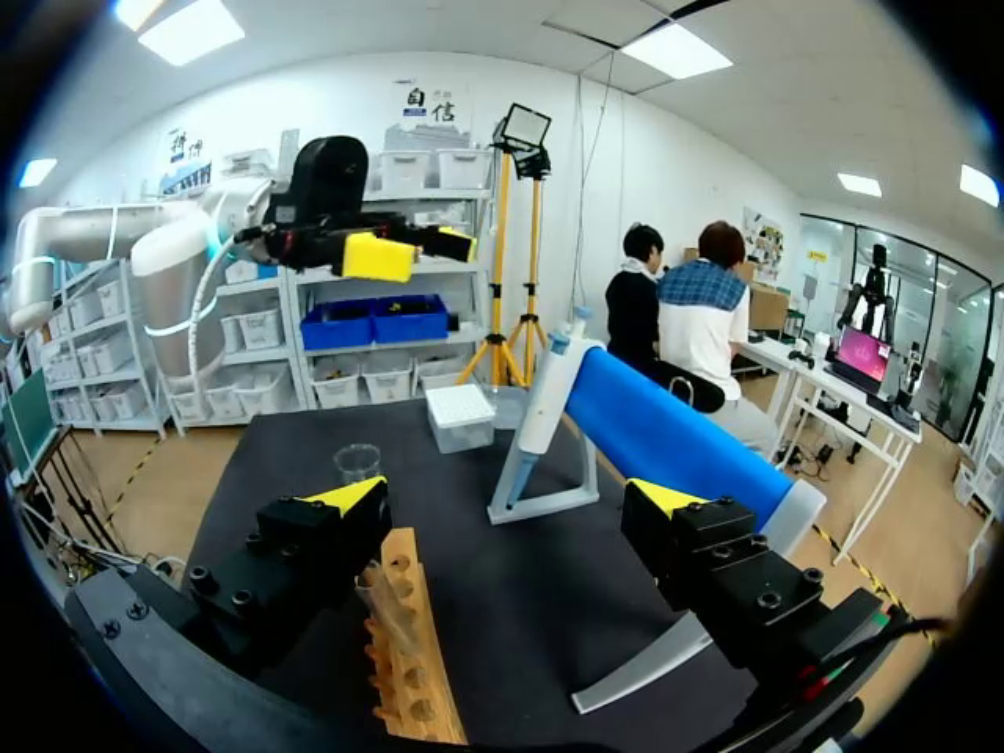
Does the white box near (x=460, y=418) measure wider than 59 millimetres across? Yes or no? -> yes
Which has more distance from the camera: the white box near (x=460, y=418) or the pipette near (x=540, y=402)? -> The white box is further.
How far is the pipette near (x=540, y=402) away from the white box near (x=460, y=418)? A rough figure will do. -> About 28 centimetres, straight-line.
